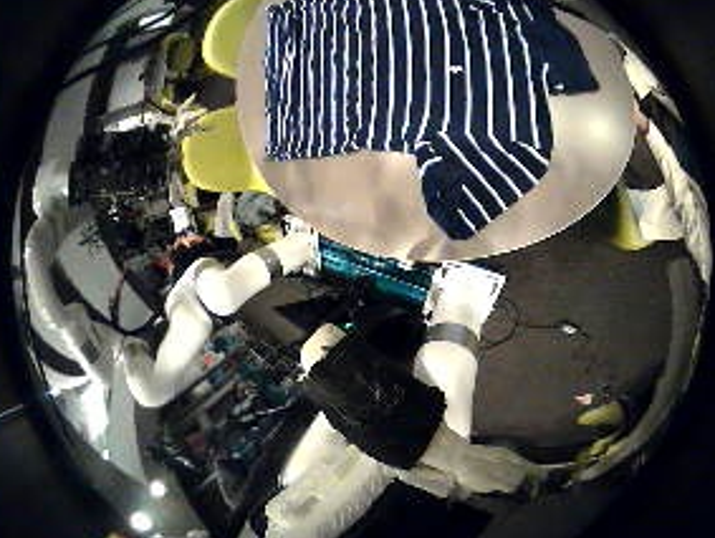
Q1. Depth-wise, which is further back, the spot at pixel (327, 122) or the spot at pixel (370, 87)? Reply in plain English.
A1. That would be the spot at pixel (327, 122).

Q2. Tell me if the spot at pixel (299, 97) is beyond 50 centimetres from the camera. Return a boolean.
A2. False

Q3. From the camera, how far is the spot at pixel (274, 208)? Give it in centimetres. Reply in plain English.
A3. About 141.8 centimetres from the camera.

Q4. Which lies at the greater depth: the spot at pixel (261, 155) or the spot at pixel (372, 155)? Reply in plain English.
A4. The spot at pixel (261, 155), by depth.

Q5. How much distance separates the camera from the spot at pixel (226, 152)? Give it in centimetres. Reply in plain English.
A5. Its depth is about 78.2 centimetres.

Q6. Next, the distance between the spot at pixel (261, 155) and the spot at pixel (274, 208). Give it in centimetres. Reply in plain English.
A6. About 109.0 centimetres.

